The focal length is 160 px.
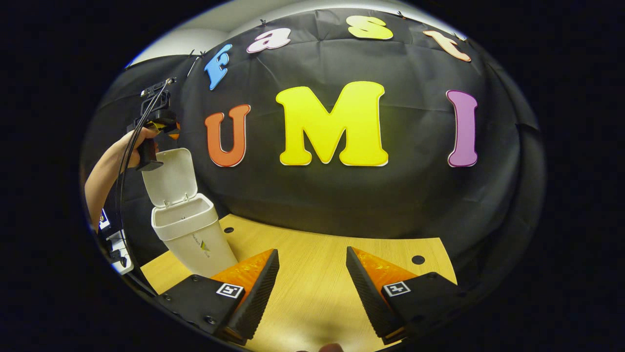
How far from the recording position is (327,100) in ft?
1.358

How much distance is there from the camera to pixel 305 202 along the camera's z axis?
1.829ft

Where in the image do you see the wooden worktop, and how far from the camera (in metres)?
(317,274), 0.409 metres

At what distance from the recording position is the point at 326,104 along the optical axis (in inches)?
16.48

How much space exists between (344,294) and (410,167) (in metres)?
0.457

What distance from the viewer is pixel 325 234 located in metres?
0.614

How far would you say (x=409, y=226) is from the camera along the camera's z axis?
19.07 inches

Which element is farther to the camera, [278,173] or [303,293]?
[278,173]

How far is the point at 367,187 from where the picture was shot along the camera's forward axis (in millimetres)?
465

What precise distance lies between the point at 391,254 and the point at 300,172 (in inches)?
18.69

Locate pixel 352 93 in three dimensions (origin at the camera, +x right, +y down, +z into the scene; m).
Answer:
(0.115, -0.292, 0.381)

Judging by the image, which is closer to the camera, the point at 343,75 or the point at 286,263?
the point at 343,75

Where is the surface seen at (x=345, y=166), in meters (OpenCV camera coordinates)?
(0.099, -0.050, 0.462)

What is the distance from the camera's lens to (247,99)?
49.9cm

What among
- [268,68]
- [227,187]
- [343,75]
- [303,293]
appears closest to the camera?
[303,293]

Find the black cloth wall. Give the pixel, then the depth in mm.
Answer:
(342, 195), 504 mm

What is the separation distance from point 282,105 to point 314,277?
63.5 cm

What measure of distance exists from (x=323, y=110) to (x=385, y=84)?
21.9 centimetres

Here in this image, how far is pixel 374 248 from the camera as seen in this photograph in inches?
19.92
